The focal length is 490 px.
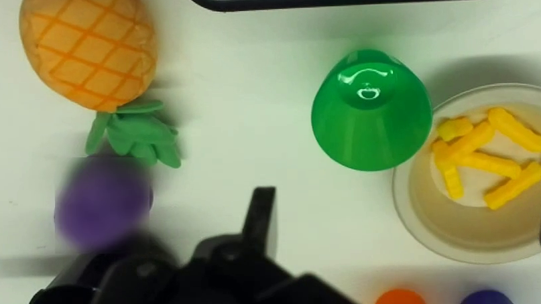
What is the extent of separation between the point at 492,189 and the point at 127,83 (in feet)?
1.001

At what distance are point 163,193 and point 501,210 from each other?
0.981 feet

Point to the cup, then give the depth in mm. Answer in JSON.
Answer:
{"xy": [371, 119], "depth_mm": 329}

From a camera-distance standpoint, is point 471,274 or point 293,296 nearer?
point 293,296

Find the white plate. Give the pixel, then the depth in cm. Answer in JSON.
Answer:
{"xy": [495, 250], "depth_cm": 40.5}

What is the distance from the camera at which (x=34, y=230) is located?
49.5 cm

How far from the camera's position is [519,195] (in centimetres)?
40.2

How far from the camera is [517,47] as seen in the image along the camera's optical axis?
13.82 inches

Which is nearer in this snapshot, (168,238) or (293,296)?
(293,296)

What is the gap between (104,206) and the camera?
400 millimetres

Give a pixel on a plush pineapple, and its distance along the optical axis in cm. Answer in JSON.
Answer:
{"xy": [89, 39], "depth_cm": 32.6}

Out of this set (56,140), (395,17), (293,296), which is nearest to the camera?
(293,296)

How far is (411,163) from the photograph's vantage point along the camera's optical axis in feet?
1.281

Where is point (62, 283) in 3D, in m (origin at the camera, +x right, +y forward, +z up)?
(-0.165, 0.409, -0.105)

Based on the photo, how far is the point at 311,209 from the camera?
0.444 metres

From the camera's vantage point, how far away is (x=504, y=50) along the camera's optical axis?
0.353 meters

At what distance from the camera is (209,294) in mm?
114

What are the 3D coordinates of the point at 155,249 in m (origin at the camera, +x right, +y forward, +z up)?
(-0.107, 0.474, -0.091)

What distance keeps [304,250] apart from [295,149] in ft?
0.354

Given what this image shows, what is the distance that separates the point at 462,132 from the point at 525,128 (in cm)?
5.1
